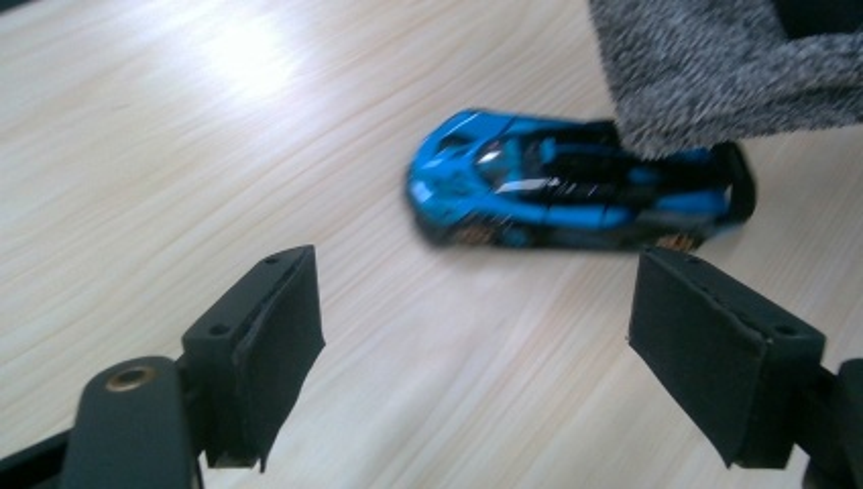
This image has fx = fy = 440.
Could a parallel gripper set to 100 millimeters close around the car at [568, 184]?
Yes
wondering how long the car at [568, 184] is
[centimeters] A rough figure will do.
15 centimeters
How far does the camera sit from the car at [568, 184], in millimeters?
190 millimeters
